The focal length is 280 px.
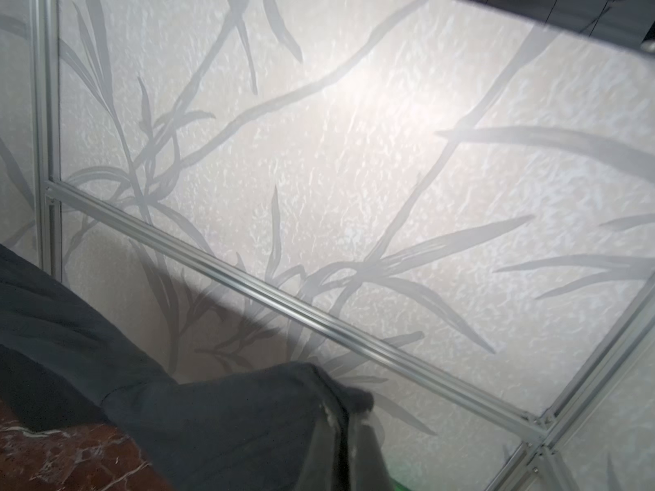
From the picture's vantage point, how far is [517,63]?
0.387m

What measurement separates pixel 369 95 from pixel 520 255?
357mm

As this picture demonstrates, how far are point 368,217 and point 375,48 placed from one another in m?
0.257

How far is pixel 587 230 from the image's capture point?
410 millimetres

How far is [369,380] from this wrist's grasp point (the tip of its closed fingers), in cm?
56.8

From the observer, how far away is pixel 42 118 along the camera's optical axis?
64.5 centimetres

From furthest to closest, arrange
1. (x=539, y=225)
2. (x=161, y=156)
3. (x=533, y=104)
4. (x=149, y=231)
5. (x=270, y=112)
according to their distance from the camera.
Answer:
(x=149, y=231) → (x=161, y=156) → (x=270, y=112) → (x=539, y=225) → (x=533, y=104)

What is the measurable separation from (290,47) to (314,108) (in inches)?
3.99

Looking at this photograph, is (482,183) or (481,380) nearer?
(482,183)

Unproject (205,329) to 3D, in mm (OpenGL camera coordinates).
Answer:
(-306, -200, -710)

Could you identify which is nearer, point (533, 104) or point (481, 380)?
point (533, 104)

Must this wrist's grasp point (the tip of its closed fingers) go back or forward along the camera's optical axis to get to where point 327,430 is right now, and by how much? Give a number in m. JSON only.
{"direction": "back", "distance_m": 0.020}

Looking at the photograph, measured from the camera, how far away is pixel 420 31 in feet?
1.363

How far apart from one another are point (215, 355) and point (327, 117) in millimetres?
602

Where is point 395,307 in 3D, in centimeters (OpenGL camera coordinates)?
(13.7, -11.7, -54.3)

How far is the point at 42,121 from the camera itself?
64.8 centimetres

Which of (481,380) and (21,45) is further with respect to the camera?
(21,45)

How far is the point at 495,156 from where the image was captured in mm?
425

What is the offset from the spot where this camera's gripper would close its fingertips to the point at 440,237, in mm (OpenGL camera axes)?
(199, 64, -388)

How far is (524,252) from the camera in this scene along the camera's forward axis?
44.5 centimetres

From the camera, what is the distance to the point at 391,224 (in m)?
0.505

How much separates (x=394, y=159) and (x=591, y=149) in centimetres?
28.6

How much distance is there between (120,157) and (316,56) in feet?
1.625

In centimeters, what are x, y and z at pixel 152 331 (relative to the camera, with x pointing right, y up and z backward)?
(-47.1, -21.8, -76.7)

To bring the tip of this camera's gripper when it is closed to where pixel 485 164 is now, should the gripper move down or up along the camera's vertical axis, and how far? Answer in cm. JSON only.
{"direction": "up", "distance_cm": 17.3}

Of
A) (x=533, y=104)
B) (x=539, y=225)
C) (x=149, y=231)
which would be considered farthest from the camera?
(x=149, y=231)

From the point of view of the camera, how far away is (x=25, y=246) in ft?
2.395
